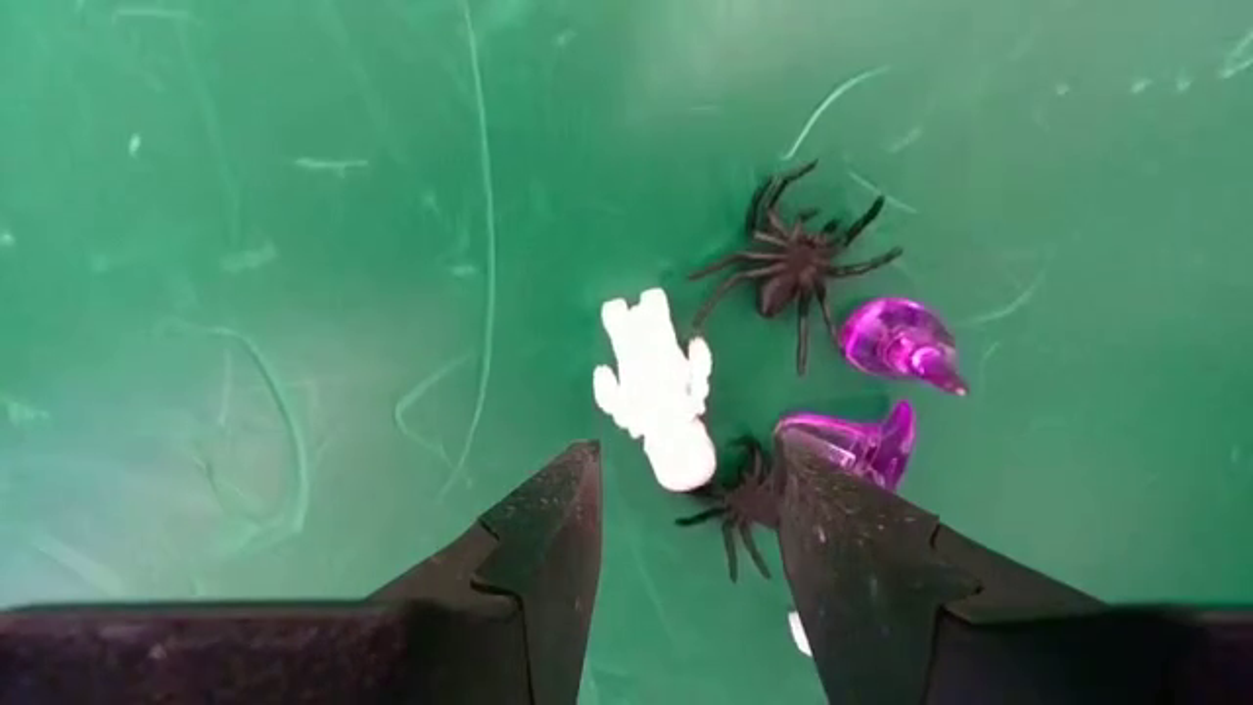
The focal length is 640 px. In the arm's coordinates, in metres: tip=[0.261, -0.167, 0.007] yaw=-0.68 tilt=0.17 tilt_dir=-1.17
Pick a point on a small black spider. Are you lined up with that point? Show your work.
Small black spider: pixel (748, 506)
Going straight down, the gripper lands at: (684, 452)
Offset right in the picture ≈ 0.015 m
Offset up in the picture ≈ -0.016 m
Picture right, in the arm's axes = (cos(yaw), sin(yaw)) = (cos(-0.68), sin(-0.68)) = (0.778, -0.629)
Picture up, in the arm's axes = (-sin(yaw), cos(yaw)) = (0.629, 0.778)
Move = offset right × picture right + offset up × picture up = 0.015 × (0.778, -0.629) + (-0.016) × (0.629, 0.778) = (0.002, -0.022) m
Target = tip + move = (0.261, -0.167) + (0.002, -0.022) = (0.263, -0.189) m
Length of the move = √(0.002² + (-0.022)²) = 0.022 m
Lined up (within 0.02 m)? 0.022 ≥ 0.02, so no
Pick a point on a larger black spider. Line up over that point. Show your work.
Larger black spider: pixel (793, 265)
Going straight down, the gripper lands at: (684, 452)
Offset right in the picture ≈ 0.020 m
Offset up in the picture ≈ 0.033 m
Picture right, in the arm's axes = (cos(yaw), sin(yaw)) = (cos(-0.68), sin(-0.68)) = (0.778, -0.629)
Picture up, in the arm's axes = (-sin(yaw), cos(yaw)) = (0.629, 0.778)
Move = offset right × picture right + offset up × picture up = 0.020 × (0.778, -0.629) + 0.033 × (0.629, 0.778) = (0.036, 0.013) m
Target = tip + move = (0.261, -0.167) + (0.036, 0.013) = (0.297, -0.154) m
Length of the move = √(0.036² + 0.013²) = 0.038 m
Lined up to begin with (within 0.02 m)? 0.038 ≥ 0.02, so no
